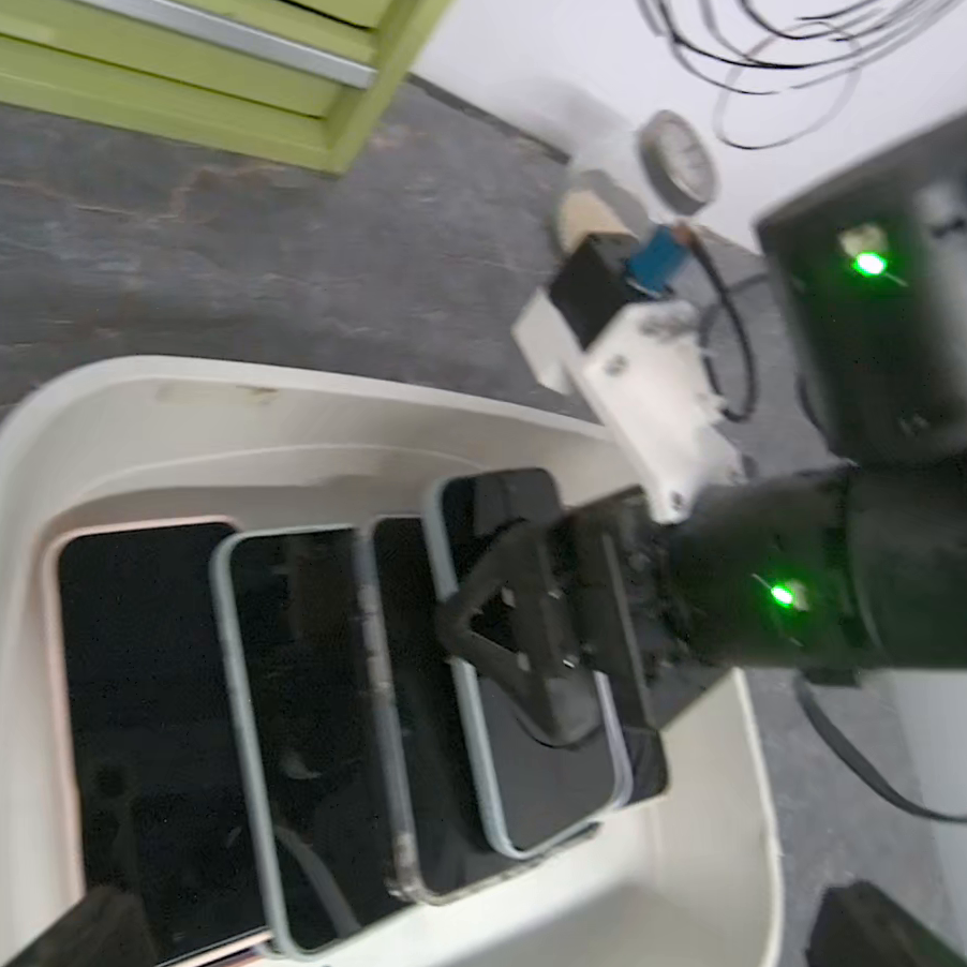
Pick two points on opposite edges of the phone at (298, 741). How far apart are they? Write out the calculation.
True size ≈ 5.1 cm
Edge pixels: (241, 749), (372, 732)
Size in pixels = √((372 - 241)² + (749 - 732)²) = 132 px
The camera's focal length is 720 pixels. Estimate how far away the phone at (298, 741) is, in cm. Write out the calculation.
Distance from the camera = focal length × true size / size in pixels = 720 × 5.1 / 132 = 27.8 cm
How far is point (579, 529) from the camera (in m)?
0.22
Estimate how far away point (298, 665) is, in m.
0.28
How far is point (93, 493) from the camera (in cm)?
28.8
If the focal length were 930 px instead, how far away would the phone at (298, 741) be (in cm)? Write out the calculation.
Distance from the camera = focal length × true size / size in pixels = 930 × 5.1 / 132 = 35.9 cm
